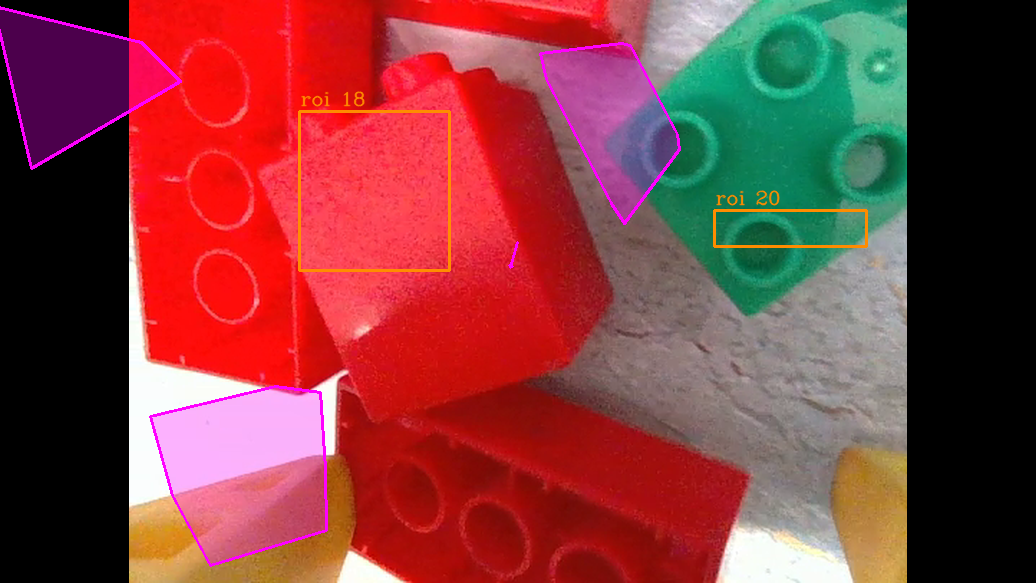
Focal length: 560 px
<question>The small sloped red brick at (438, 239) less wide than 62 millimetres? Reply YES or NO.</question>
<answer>YES</answer>
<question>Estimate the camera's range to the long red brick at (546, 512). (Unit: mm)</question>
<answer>82</answer>
